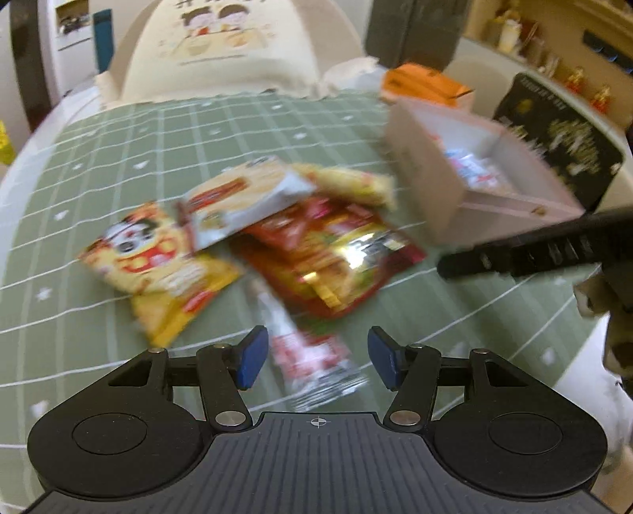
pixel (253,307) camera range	19.1 cm
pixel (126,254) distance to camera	16.9 cm
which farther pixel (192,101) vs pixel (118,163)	pixel (192,101)
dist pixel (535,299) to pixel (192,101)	52.7 cm
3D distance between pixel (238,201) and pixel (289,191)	3.7 cm
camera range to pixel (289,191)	20.4 cm
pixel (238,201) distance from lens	20.4 cm
